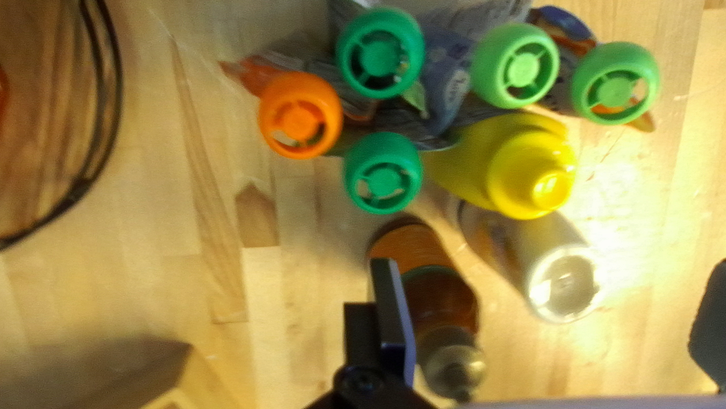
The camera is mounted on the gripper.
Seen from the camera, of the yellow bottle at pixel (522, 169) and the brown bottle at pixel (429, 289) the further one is the brown bottle.
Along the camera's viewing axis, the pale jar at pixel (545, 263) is 261 mm out.
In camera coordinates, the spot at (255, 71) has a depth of 238 mm.
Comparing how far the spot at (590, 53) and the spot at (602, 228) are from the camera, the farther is the spot at (602, 228).
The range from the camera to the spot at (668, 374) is 458 mm.
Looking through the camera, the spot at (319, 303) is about 407 mm away.
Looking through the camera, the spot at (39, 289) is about 381 mm away.
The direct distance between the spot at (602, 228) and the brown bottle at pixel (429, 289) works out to 184 mm.
